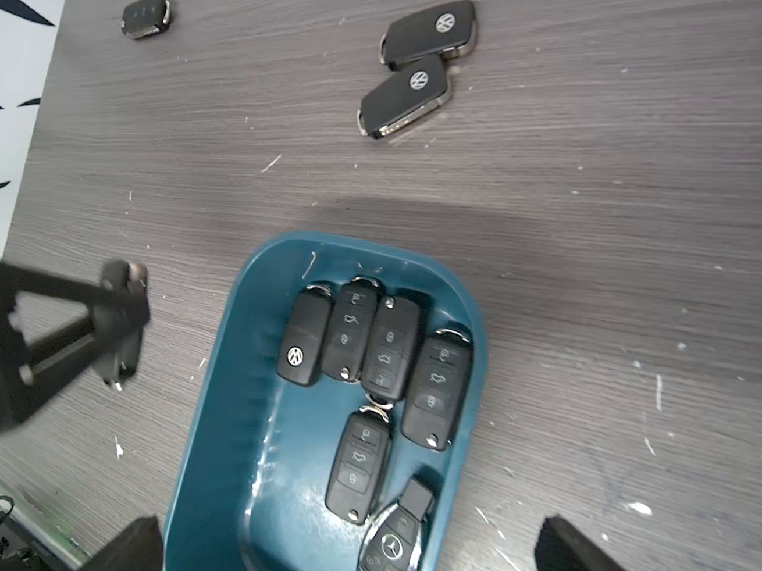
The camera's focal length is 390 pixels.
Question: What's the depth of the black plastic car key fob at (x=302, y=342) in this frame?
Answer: It's roughly 276 millimeters from the lens.

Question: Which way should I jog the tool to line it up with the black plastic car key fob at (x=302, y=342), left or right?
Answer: left

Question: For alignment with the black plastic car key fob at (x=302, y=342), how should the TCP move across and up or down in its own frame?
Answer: Move the gripper 44 millimeters to the left and 54 millimeters down.

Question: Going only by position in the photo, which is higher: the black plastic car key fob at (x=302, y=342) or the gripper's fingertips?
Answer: The black plastic car key fob at (x=302, y=342) is higher in the photo.

